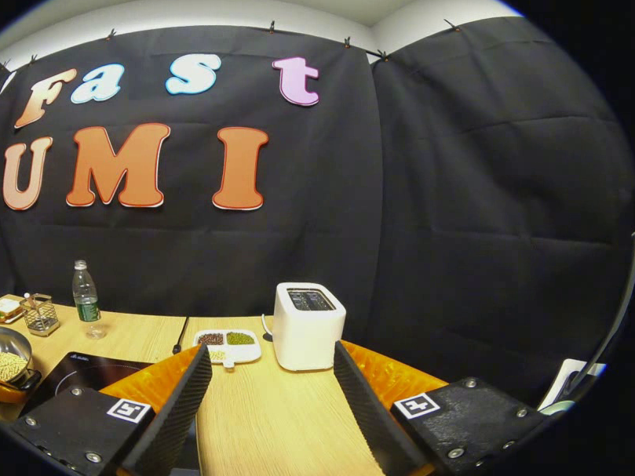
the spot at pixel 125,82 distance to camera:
550 mm.
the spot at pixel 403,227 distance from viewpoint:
904 mm.
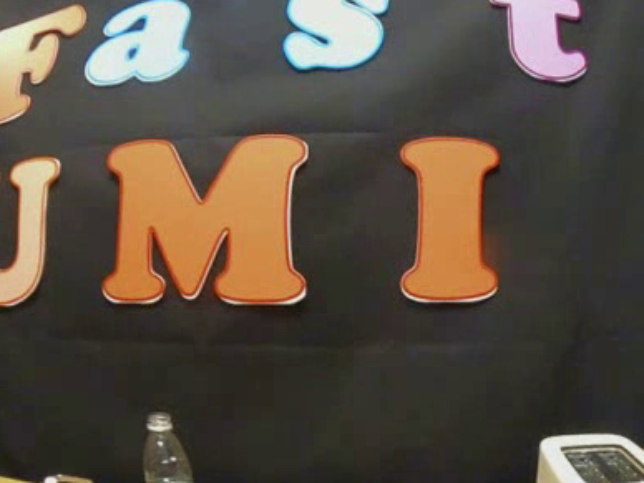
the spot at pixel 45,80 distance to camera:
962 mm.
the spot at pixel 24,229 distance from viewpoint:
912 mm.
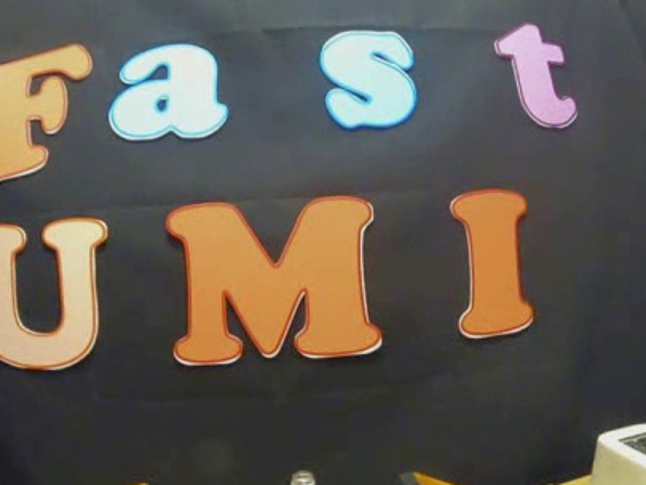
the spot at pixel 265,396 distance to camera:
887 mm.
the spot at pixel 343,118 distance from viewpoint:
927 mm.
